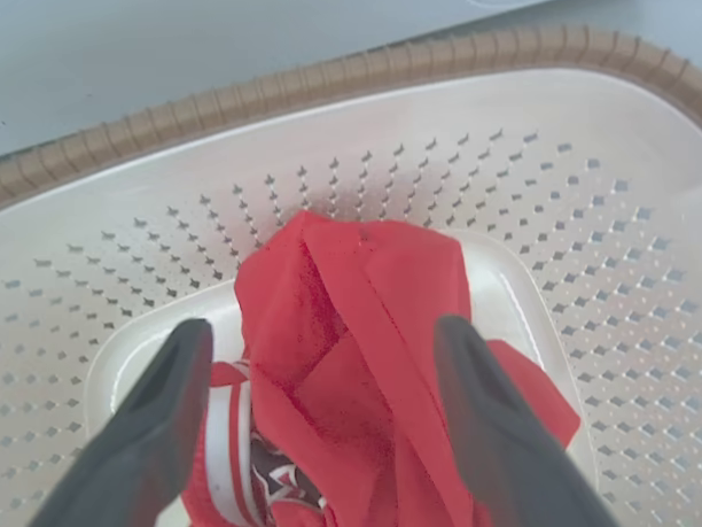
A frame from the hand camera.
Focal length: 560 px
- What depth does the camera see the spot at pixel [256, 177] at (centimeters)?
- Approximately 21.3 cm.
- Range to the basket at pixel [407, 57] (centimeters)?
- I'd say 17.7 cm.
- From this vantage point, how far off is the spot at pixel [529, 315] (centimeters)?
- 31.7 cm, roughly.
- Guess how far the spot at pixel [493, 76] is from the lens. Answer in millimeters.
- I'd say 187 mm.
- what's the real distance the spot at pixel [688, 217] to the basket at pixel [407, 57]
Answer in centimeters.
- That's roughly 12.8 cm.
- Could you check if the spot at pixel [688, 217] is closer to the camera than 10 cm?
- Nope.
